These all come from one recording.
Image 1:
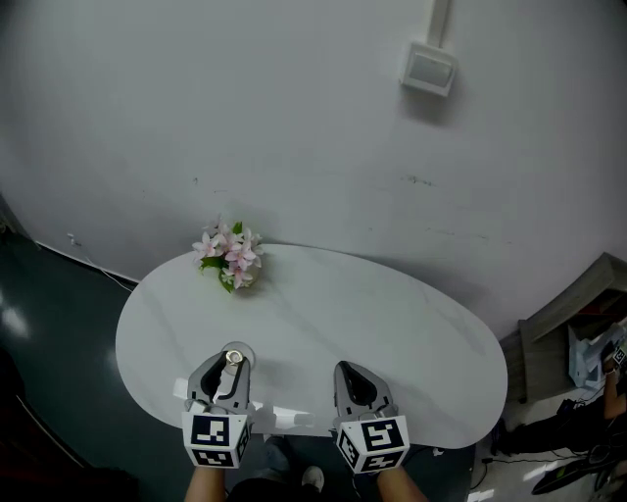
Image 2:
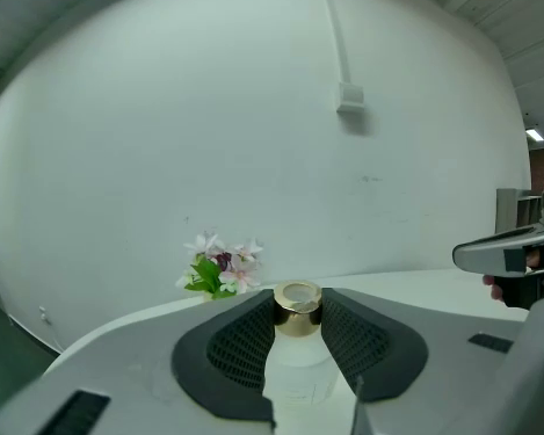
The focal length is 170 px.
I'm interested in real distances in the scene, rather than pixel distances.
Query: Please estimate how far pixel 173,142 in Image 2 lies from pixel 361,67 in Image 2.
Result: approximately 0.672 m
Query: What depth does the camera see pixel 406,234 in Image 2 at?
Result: approximately 0.507 m
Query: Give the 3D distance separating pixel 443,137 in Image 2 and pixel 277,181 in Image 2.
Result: approximately 0.708 m
